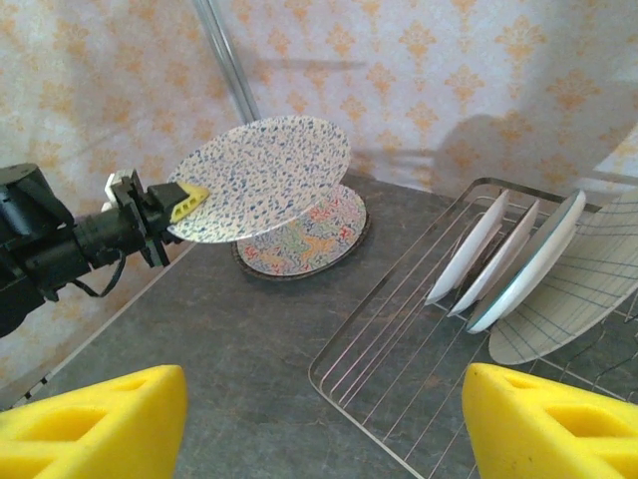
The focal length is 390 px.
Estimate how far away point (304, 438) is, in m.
0.49
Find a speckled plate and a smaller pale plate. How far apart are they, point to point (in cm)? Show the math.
Speckled plate: at (297, 249), depth ~ 69.9 cm
Smaller pale plate: at (510, 246), depth ~ 41.1 cm
Difference across the image ~ 24.5 cm
Depth difference = 69.9 - 41.1 = 28.8 cm
Straight-line distance = sqrt(difference across the image**2 + depth difference**2) = sqrt(24.5**2 + 28.8**2) = 37.8 cm
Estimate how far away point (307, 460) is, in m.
0.47
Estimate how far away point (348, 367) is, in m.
0.54
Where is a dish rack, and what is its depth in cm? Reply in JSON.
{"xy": [391, 368], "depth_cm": 52.2}
